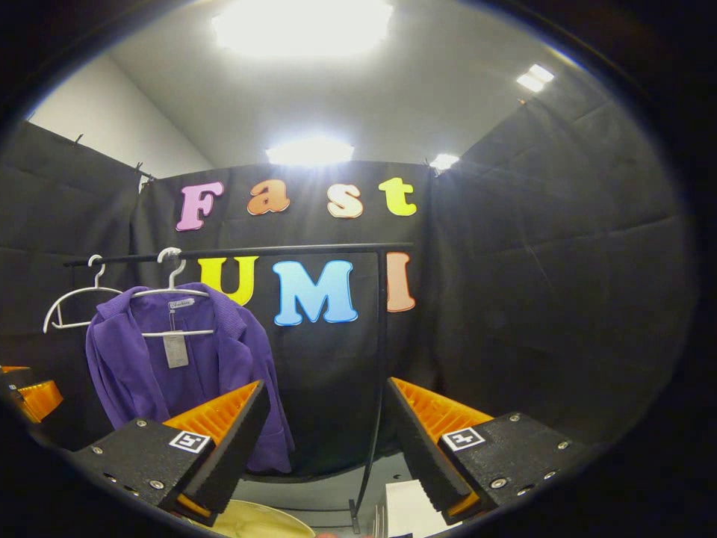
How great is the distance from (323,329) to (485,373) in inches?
28.19

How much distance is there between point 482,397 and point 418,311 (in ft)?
1.835

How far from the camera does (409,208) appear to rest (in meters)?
1.238

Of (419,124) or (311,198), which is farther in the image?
(419,124)

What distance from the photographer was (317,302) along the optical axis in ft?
3.330

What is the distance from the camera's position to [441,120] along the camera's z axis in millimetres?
2082

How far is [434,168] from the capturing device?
4.313 ft

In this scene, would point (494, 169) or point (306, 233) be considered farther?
point (306, 233)

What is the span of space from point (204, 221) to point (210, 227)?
0.070 meters

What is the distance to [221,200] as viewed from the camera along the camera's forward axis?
3.649 feet

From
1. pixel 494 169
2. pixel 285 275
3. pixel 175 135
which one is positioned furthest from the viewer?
pixel 175 135

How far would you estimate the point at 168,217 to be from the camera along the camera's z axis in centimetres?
104.2

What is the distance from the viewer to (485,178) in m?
0.831

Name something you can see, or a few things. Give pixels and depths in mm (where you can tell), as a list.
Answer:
- small neck label (180, 303): 383 mm
- white sheet (409, 512)

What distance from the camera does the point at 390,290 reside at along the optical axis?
3.590ft

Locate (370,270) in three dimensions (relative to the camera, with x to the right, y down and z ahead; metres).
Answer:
(0.058, 0.006, 1.101)

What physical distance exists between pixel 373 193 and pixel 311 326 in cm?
83.1

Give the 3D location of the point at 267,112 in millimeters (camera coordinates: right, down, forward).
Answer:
(-827, -1772, 1748)
